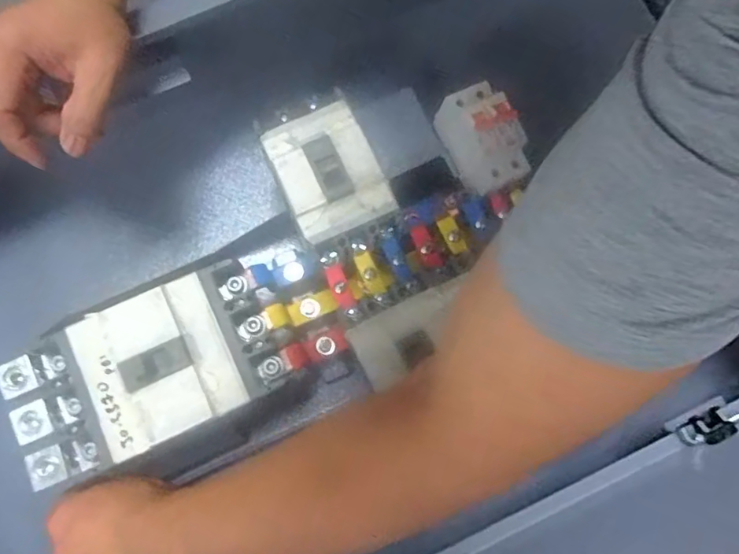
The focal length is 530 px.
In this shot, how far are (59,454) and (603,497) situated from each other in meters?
0.38

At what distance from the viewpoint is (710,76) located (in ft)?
0.46

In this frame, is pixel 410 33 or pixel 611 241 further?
pixel 410 33

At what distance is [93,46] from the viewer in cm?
32.6

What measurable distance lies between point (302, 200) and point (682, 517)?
32.0 centimetres

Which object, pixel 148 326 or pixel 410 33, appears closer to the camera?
pixel 148 326

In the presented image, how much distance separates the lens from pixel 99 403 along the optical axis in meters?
0.37

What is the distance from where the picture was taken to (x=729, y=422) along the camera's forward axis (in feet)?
1.29

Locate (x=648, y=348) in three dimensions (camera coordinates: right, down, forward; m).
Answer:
(0.092, 0.024, 0.184)

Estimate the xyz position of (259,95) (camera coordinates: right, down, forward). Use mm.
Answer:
(-116, -189, 549)

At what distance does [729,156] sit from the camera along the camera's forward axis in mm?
141

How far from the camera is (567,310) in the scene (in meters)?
0.19

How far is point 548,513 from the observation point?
379 millimetres

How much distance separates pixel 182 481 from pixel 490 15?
1.700ft

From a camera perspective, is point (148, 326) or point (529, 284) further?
point (148, 326)

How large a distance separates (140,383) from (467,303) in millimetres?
253

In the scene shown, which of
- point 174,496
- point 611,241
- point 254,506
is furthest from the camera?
point 174,496

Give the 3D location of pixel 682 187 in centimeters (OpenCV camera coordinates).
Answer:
(8.5, -2.4, 15.2)

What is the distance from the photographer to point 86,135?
13.30 inches

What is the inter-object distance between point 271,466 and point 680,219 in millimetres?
241

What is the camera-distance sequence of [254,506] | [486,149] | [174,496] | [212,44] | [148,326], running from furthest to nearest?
1. [212,44]
2. [486,149]
3. [148,326]
4. [174,496]
5. [254,506]

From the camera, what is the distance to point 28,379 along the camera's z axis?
0.38 m

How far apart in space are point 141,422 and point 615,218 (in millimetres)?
328
